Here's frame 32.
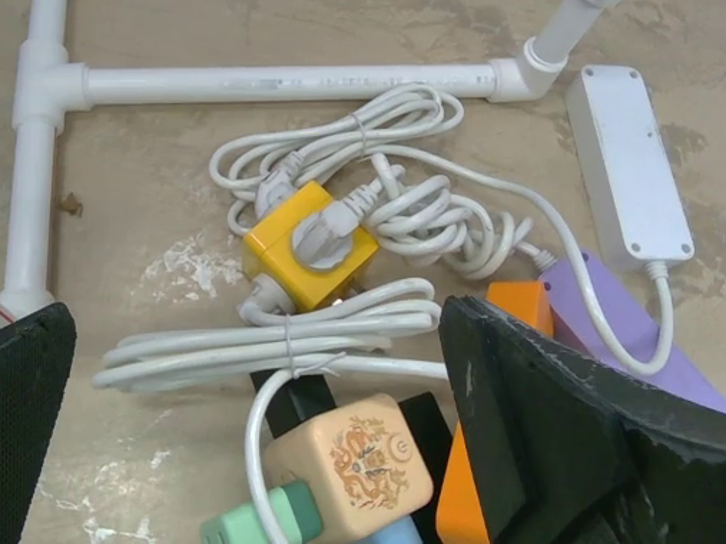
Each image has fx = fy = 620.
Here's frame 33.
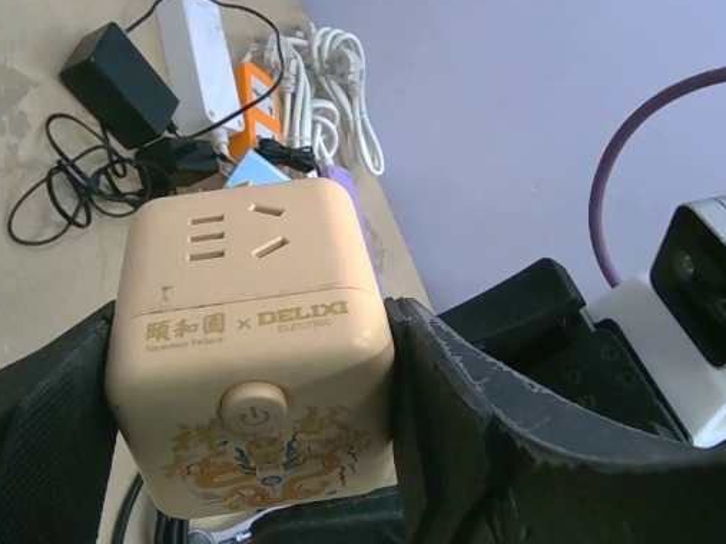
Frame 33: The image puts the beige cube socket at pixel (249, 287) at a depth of 111 mm.
